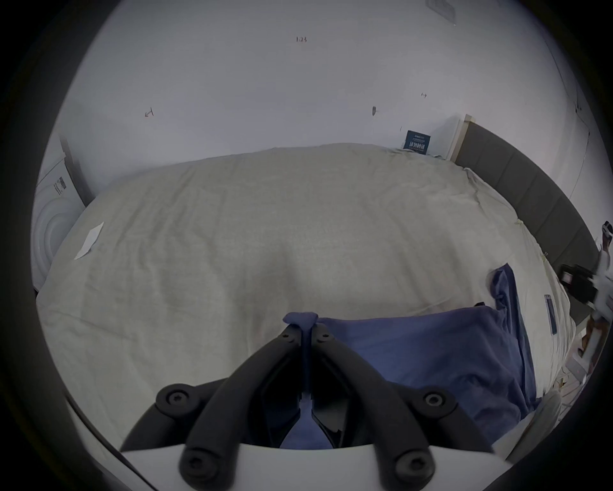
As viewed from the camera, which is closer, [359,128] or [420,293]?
[420,293]

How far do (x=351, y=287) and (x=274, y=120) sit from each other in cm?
69.3

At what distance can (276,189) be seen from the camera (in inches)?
16.91

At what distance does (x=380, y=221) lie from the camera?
1.190 ft

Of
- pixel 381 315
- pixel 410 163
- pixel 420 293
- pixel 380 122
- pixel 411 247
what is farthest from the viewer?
pixel 380 122

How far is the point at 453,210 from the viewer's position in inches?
16.48

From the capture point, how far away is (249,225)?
34.0cm

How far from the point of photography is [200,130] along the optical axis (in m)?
0.56

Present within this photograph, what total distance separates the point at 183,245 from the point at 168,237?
5.3 cm

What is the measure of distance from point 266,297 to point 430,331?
0.23 metres

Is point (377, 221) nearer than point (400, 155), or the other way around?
point (377, 221)

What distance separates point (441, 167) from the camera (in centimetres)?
63.8

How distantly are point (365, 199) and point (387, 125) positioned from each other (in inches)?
22.99

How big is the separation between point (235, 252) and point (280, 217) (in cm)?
11.8

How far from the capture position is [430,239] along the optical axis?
0.34 metres

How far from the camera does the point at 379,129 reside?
694 millimetres

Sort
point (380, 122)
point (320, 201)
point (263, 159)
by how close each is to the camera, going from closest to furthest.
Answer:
point (320, 201), point (263, 159), point (380, 122)

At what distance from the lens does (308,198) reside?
40.5 cm

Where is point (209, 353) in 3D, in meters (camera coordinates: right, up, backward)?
(-0.125, -0.137, -0.183)

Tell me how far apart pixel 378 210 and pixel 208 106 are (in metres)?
0.72

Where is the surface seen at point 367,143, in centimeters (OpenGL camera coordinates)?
(28.6, 48.6, -74.2)

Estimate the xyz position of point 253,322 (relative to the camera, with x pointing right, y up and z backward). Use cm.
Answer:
(-7.1, -10.1, -21.8)

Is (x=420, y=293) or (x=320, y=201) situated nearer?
(x=420, y=293)
